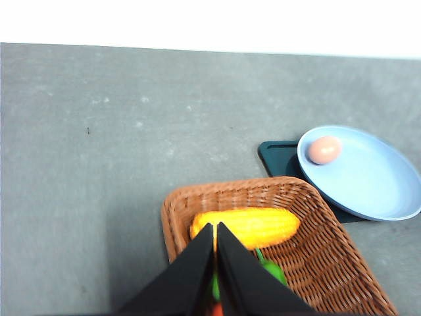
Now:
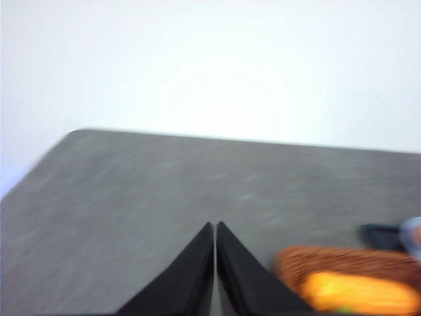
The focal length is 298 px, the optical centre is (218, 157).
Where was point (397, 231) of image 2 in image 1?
[295, 145]
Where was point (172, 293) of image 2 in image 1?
on the gripper
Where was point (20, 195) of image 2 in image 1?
out of view
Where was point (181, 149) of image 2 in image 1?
[54, 64]
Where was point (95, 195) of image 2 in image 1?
out of view
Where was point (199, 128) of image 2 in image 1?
[76, 33]
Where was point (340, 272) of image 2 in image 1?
[232, 205]
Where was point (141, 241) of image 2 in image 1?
[0, 200]
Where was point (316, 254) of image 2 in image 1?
[206, 192]
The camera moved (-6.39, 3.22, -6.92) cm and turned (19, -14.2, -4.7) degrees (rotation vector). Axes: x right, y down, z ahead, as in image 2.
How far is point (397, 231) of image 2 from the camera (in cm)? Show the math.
In image 1: (295, 145)
Lens distortion: small
Without the rotation = (295, 145) rotated by (-19, 14.2, 4.7) degrees = (384, 262)
Disparity in y = 262 − 231 = 31 px
Pixels from centre = 262 − 157 = 105 px
Depth = (focal length × move down − pixels from centre × move ahead) ÷ disparity = (298 × 3.22 − 105 × (-6.92)) ÷ 31 = (959.56 − (-726.6)) ÷ 31 = 1686.16 ÷ 31 = 54.4 cm
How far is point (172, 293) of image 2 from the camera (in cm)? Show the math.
In image 1: it moves with the camera, so can't triangulate
Depth by eye ≈ 7.5 cm
